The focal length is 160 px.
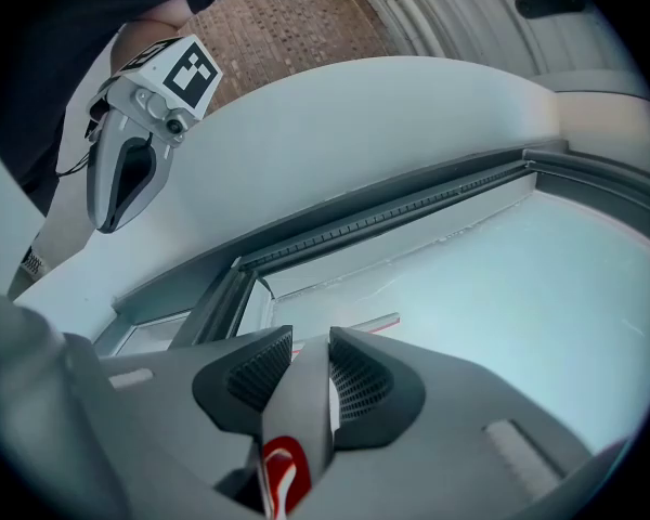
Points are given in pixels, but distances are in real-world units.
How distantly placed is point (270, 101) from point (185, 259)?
40.4cm

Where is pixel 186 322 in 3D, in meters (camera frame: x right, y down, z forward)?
(-0.191, 0.091, 0.180)

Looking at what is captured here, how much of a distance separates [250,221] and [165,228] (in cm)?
22.9

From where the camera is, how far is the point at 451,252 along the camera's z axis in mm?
238

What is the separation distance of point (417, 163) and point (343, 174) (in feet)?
0.549

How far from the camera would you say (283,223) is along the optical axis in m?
0.287

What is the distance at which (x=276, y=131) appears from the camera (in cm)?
23.4

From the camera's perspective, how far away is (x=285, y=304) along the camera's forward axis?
0.892 ft

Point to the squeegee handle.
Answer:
(301, 410)

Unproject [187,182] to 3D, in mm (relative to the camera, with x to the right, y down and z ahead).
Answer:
(-279, -155, 250)

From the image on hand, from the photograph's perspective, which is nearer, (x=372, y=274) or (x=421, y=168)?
(x=372, y=274)

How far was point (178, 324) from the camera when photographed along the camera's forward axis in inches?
15.01

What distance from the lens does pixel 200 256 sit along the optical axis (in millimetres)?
317

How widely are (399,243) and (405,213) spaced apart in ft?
0.165

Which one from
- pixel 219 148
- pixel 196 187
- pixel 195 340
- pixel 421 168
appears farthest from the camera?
pixel 421 168

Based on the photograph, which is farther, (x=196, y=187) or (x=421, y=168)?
(x=421, y=168)

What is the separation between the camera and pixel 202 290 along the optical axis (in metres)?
0.341

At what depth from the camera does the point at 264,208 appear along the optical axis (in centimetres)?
30.7
